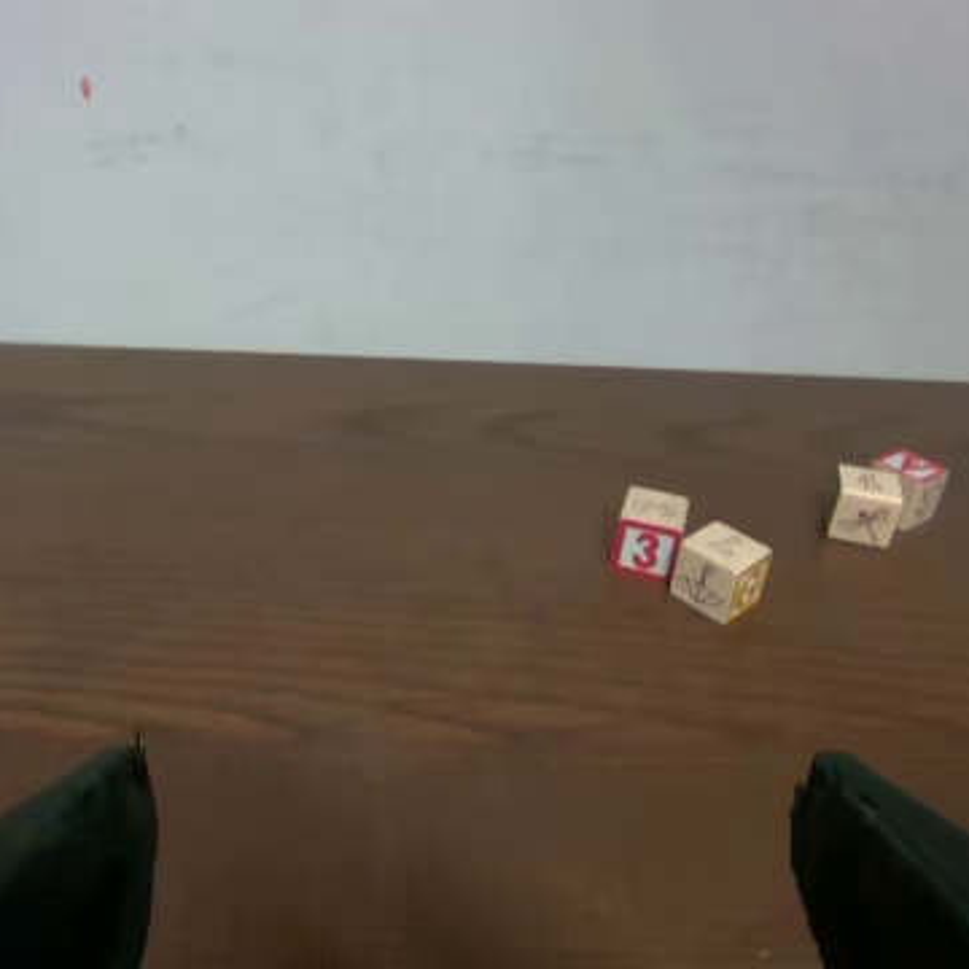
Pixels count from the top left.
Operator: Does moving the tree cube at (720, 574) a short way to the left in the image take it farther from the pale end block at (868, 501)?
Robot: Yes
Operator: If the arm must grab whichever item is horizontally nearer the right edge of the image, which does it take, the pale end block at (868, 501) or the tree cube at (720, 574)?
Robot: The pale end block
